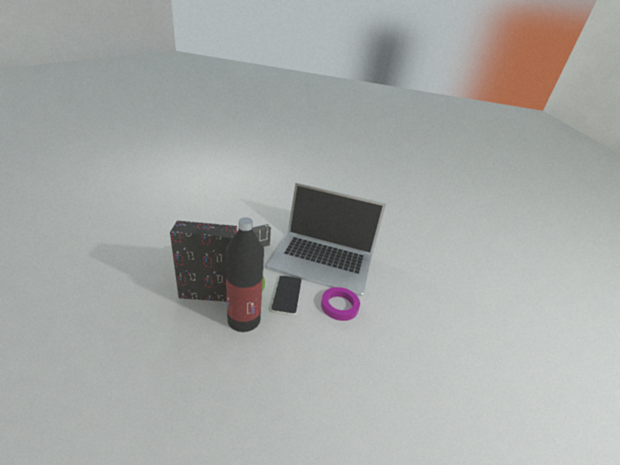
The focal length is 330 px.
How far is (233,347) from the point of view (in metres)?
0.813

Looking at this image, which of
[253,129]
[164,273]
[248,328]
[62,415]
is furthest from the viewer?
[253,129]

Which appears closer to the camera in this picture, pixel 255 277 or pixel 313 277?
pixel 255 277

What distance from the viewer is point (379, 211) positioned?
1126 mm

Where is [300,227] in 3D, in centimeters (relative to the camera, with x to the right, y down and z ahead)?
(-3.6, -1.9, 121.8)

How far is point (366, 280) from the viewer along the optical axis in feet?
3.494

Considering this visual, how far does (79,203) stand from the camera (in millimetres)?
1263

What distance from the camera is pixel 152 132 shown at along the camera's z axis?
2006 millimetres

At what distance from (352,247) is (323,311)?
321 millimetres

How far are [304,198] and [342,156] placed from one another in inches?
37.57

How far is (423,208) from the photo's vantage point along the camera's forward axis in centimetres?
158.2

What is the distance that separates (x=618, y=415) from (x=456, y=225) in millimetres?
839

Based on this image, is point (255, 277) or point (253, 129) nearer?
point (255, 277)

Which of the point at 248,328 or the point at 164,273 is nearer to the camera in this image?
the point at 248,328

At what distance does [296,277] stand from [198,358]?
0.383 metres

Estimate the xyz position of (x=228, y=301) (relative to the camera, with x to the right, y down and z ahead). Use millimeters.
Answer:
(-202, 172, 820)

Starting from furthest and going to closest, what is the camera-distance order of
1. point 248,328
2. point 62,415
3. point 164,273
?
1. point 164,273
2. point 248,328
3. point 62,415

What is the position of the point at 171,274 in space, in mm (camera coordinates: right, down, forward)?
(-417, 127, 1000)

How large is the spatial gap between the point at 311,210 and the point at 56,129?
1662 millimetres

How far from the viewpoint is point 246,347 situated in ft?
2.681

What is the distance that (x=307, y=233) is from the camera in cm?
122.0

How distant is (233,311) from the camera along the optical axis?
0.820 m

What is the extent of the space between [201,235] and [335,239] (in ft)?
1.739
